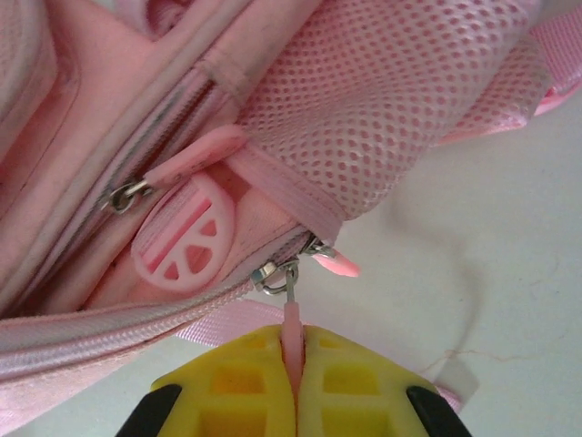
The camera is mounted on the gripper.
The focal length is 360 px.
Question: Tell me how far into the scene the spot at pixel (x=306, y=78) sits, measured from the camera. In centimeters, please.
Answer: 11.1 centimeters

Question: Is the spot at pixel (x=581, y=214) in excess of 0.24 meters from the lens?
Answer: No

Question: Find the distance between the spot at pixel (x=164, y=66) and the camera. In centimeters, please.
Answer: 9.8 centimeters

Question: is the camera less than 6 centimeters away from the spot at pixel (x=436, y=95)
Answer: No

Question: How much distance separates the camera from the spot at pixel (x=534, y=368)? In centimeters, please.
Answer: 14.6 centimeters

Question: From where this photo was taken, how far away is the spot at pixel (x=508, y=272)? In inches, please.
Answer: 5.8 inches

